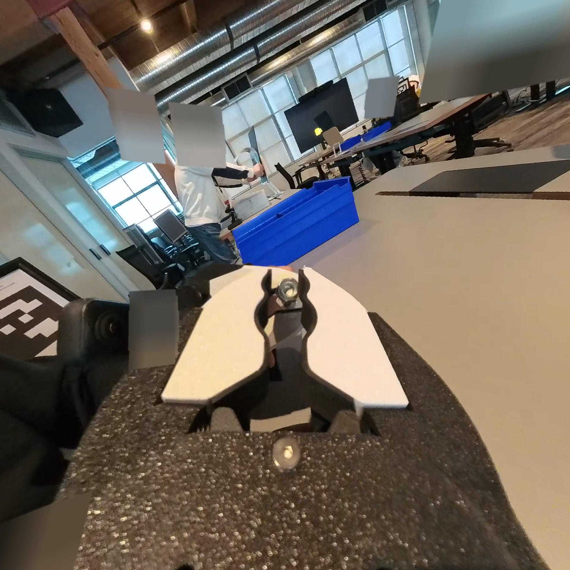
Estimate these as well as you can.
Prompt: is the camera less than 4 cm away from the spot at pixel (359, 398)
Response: no

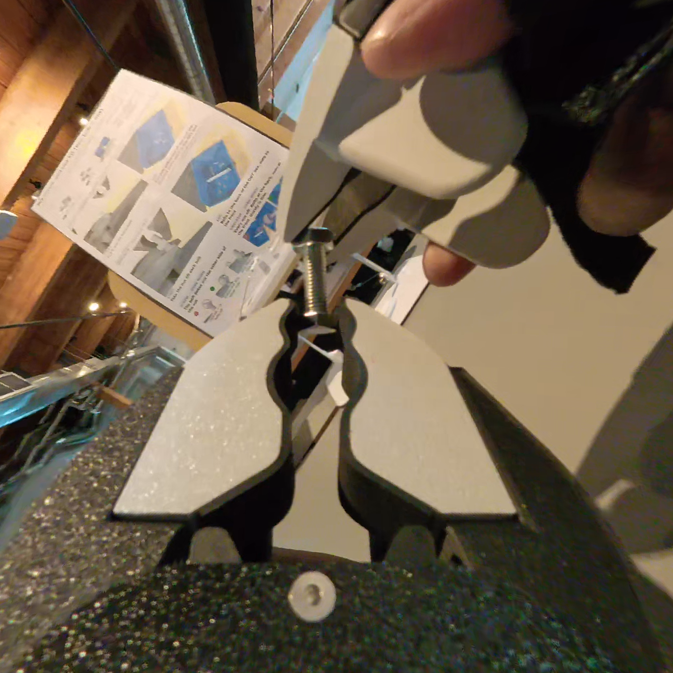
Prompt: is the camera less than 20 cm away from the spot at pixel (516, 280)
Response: no

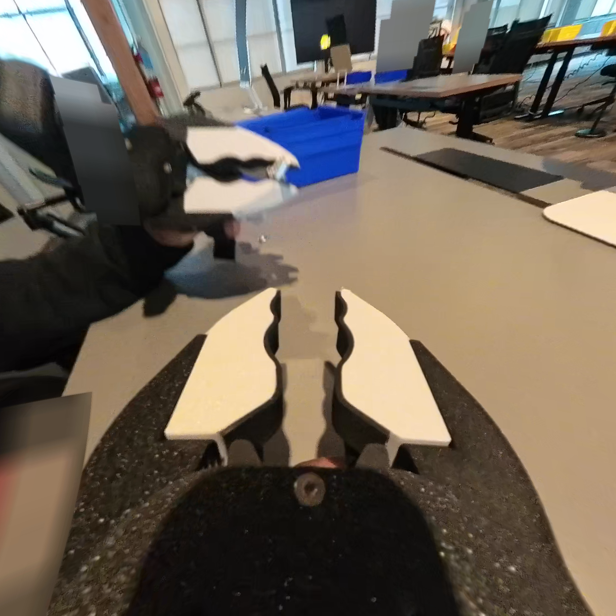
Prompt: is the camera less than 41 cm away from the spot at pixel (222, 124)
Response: yes

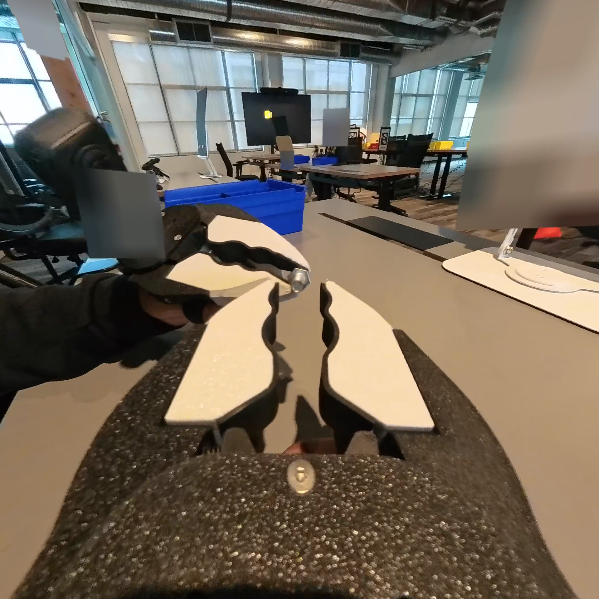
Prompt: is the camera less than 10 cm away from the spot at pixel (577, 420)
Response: no

